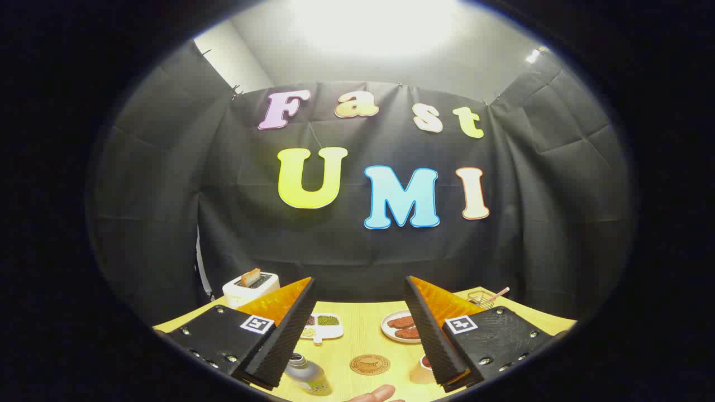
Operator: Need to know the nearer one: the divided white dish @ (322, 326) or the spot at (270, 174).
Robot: divided white dish @ (322, 326)
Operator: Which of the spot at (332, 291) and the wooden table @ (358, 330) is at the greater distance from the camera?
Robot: spot at (332, 291)
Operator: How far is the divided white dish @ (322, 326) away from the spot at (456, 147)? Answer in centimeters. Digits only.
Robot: 101.9
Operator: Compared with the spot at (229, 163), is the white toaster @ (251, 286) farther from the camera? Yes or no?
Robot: No
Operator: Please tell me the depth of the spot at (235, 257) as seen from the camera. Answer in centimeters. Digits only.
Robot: 66.2
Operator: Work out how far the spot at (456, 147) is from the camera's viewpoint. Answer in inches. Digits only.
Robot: 31.7
